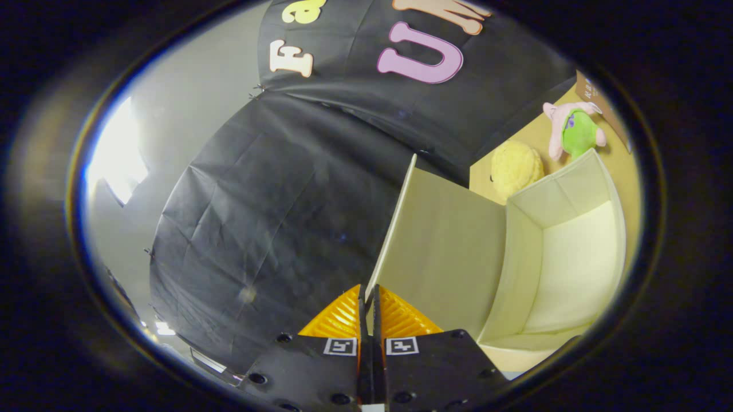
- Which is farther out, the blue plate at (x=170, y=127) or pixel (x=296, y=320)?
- I can't tell, because I don't see any blue plate.
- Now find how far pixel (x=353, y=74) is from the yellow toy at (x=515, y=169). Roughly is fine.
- The yellow toy at (x=515, y=169) and pixel (x=353, y=74) sit about 783mm from each other.
